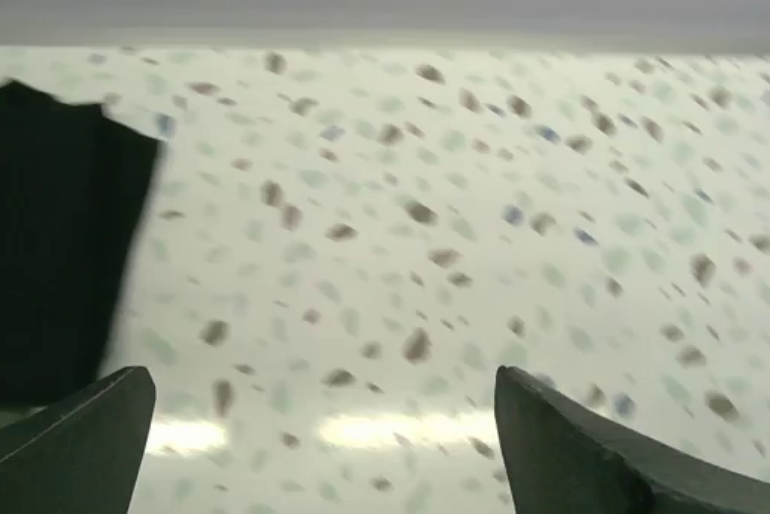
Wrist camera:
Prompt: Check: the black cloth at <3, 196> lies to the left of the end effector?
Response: yes

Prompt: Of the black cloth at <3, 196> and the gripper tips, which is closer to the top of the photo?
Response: the black cloth at <3, 196>

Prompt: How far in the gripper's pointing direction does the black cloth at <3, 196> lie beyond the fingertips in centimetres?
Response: 23.2 cm

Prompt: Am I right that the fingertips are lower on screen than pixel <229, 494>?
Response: no

